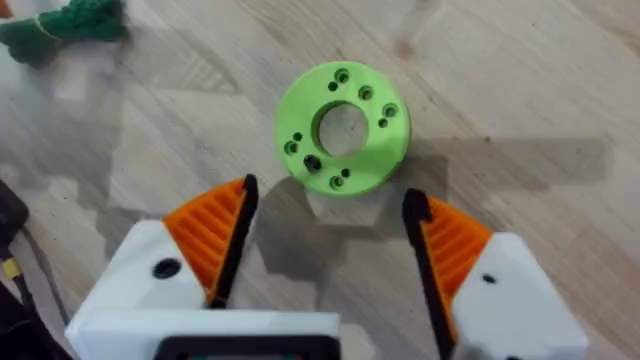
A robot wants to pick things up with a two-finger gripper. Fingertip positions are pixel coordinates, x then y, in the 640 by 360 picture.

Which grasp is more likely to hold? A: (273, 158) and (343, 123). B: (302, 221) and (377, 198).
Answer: A

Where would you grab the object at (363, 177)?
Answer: [[344, 127], [371, 54]]

